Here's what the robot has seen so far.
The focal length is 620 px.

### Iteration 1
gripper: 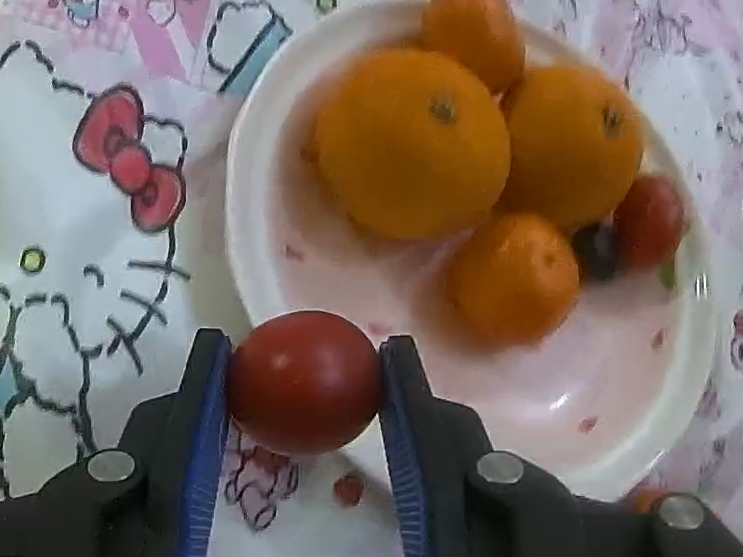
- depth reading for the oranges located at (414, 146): 17.2cm.
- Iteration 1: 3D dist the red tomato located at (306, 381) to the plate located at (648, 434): 14.9cm.

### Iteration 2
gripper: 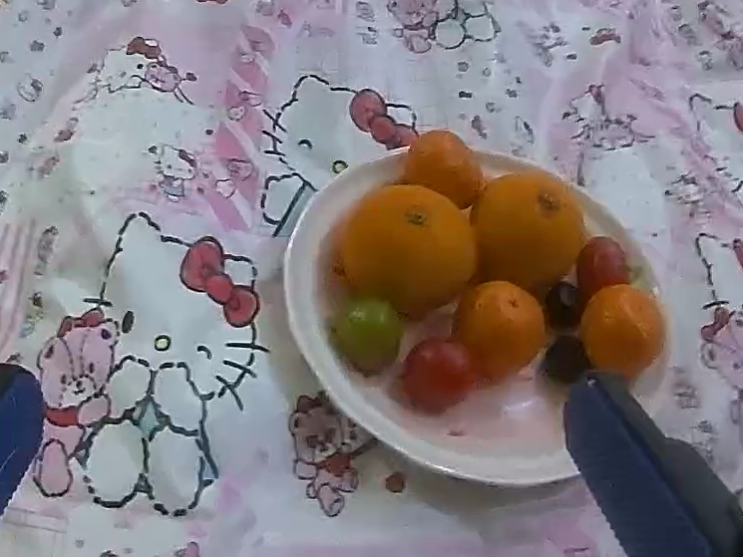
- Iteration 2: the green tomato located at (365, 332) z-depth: 25.9cm.

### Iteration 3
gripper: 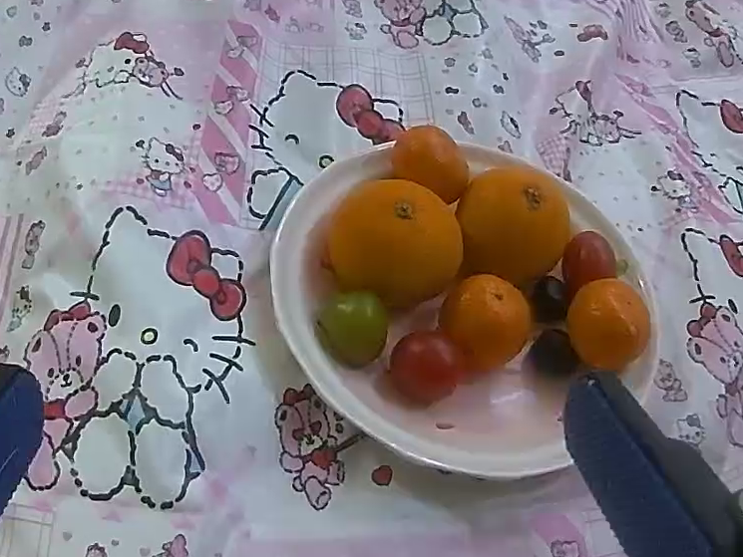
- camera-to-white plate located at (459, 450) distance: 23.1cm.
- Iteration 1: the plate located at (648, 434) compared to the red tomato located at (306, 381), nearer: The red tomato.
